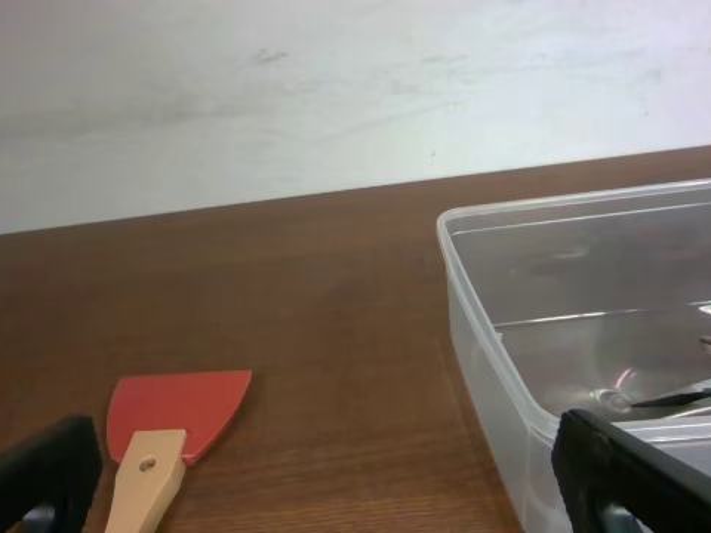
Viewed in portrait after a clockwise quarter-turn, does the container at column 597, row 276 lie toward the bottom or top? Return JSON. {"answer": "bottom"}
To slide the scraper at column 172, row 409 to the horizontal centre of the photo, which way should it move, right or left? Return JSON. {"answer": "right"}
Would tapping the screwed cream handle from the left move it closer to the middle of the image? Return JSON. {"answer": "yes"}
